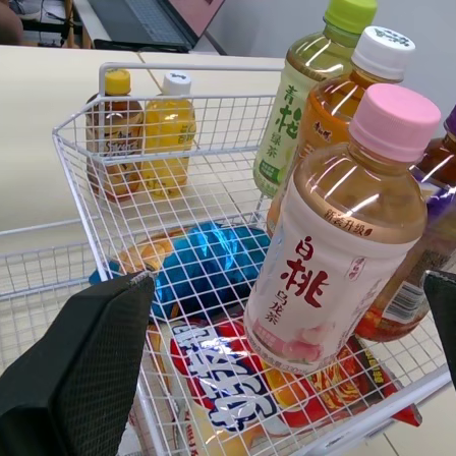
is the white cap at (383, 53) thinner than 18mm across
no
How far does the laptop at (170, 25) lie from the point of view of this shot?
1251mm
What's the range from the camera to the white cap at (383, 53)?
220mm
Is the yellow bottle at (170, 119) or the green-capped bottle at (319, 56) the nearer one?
the green-capped bottle
